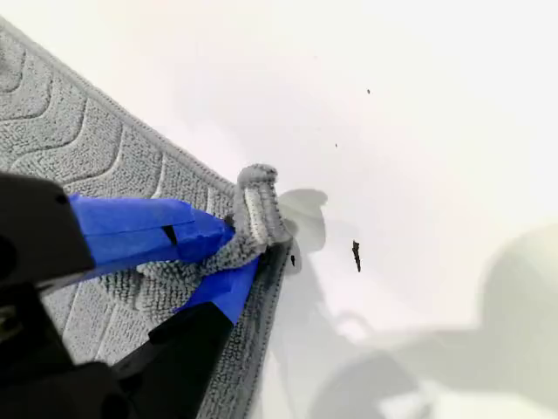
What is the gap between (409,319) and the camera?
0.117 m

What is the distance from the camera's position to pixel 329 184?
0.398 ft

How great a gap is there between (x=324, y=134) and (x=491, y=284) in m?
0.062

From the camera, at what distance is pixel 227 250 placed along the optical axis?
12.2 cm

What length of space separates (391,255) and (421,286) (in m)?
0.012

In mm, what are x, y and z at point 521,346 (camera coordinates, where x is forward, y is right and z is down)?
(105, 64, 37)

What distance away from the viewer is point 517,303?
4.11 inches

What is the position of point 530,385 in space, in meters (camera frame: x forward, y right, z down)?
(0.105, 0.066, 0.047)

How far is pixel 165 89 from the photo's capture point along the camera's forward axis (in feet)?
0.472

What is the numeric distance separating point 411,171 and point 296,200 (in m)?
0.036

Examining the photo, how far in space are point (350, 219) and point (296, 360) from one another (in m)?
0.053

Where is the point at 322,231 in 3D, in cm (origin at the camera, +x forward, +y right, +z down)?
(12.5, 1.3, 0.7)

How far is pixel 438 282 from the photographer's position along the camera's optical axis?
112mm

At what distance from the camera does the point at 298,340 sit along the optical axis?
5.24 inches

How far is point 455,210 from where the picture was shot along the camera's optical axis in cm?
10.8

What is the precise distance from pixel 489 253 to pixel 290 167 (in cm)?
6.2

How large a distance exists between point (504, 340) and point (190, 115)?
0.120 metres

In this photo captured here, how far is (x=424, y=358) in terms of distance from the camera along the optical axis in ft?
0.382
